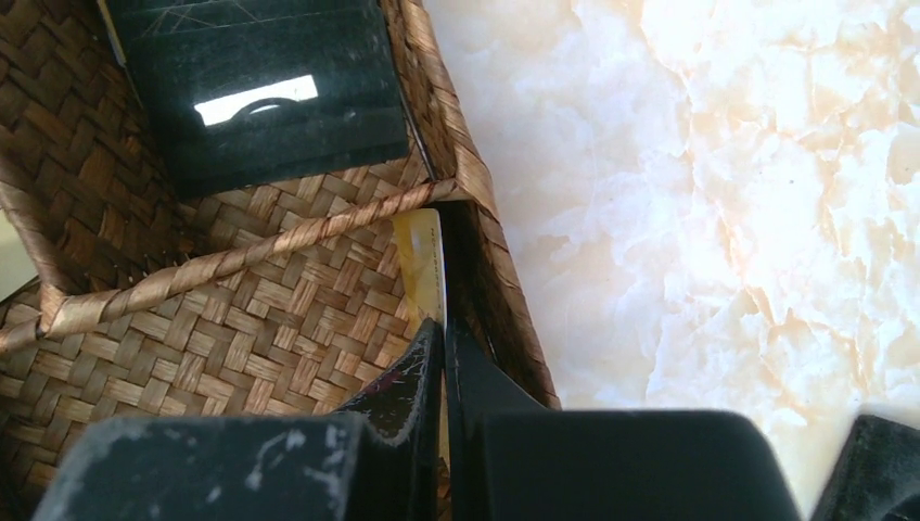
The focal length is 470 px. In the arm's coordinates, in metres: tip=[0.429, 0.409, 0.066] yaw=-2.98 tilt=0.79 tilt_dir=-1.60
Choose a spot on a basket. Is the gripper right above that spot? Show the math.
Basket: pixel (215, 304)
Where the gripper would land: (428, 303)
Offset right in the picture ~ -0.082 m
Offset up in the picture ~ 0.001 m
Picture right, in the arm's axes = (cos(yaw), sin(yaw)) = (cos(-2.98), sin(-2.98)) = (-0.987, -0.161)
Picture up, in the arm's axes = (-sin(yaw), cos(yaw)) = (0.161, -0.987)
Move = offset right * picture right + offset up * picture up = -0.082 * (-0.987, -0.161) + 0.001 * (0.161, -0.987) = (0.081, 0.012) m
Goal = tip + move = (0.429, 0.409) + (0.081, 0.012) = (0.510, 0.421) m
Length of the move = sqrt(0.081**2 + 0.012**2) = 0.082 m
Lined up (within 0.02 m)? 0.082 >= 0.02, so no
